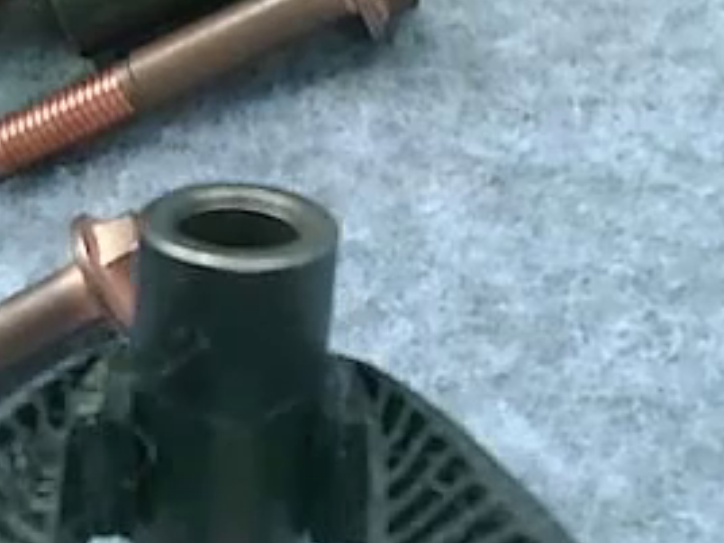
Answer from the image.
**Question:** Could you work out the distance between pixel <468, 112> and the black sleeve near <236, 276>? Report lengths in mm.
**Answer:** 92 millimetres

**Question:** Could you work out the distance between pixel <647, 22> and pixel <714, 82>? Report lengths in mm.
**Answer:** 14 millimetres

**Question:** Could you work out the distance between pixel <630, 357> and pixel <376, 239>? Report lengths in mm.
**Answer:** 40 millimetres

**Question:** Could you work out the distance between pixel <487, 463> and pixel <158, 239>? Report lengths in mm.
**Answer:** 34 millimetres

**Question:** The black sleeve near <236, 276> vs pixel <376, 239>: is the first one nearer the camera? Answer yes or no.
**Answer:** yes

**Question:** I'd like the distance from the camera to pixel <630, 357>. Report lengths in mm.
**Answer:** 175 millimetres

